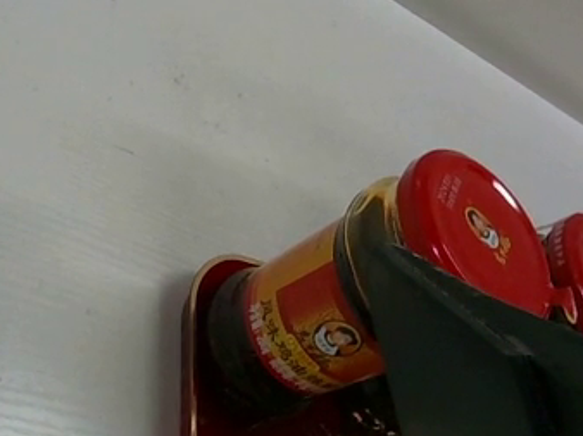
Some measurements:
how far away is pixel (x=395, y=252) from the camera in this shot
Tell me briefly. It's 5.5 in away.
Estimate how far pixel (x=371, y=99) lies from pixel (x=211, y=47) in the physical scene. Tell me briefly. They're about 5.6 in apart.
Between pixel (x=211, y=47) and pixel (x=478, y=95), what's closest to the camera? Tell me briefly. The nearer one is pixel (x=211, y=47).
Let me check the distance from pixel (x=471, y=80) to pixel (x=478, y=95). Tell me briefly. About 0.6 in.
